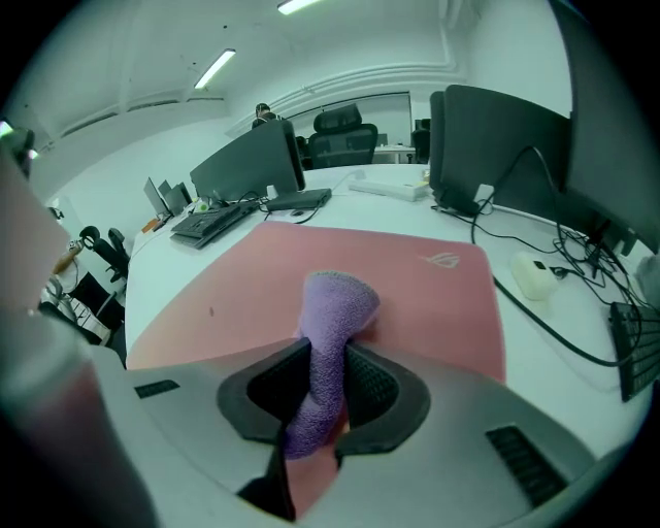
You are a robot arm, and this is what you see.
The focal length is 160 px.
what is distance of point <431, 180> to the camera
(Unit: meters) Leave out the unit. 0.318
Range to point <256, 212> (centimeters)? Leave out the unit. 47.2
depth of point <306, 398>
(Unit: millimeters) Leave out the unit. 81
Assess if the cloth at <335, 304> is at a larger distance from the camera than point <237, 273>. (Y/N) N
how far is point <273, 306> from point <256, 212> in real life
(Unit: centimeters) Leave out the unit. 40.7
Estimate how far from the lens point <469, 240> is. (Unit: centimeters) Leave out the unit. 19.7
